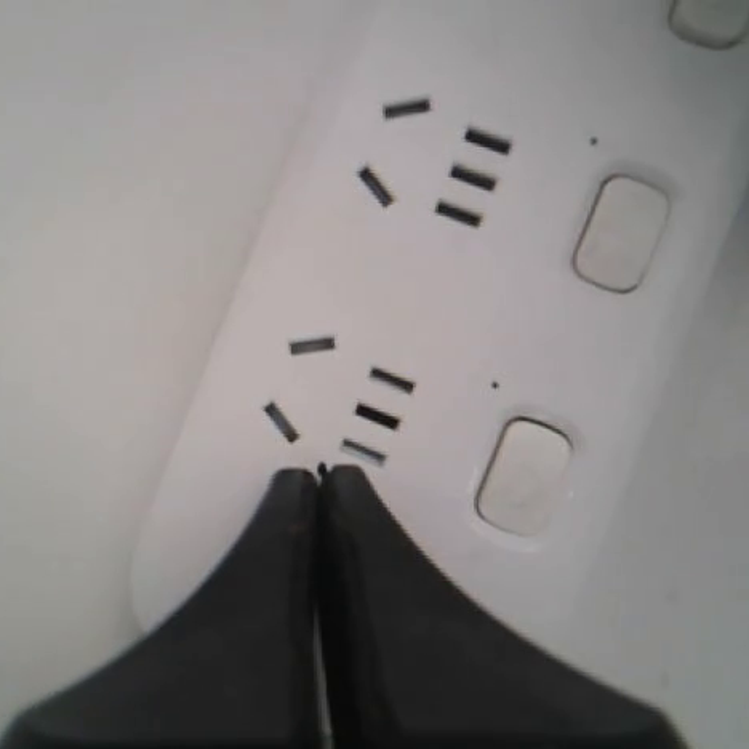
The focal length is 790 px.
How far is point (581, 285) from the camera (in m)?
0.122
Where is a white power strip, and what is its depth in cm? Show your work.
Pixel: (458, 328)
Edges: (264, 228), (659, 386)
Size in pixels = √((659 − 264)² + (386 − 228)²) = 425 px
Actual size ≈ 6.6 cm
Depth = focal length × actual size ÷ size in pixels = 790 × 6.6 ÷ 425 = 12.3 cm
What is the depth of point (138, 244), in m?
0.152
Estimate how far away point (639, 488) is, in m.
0.144
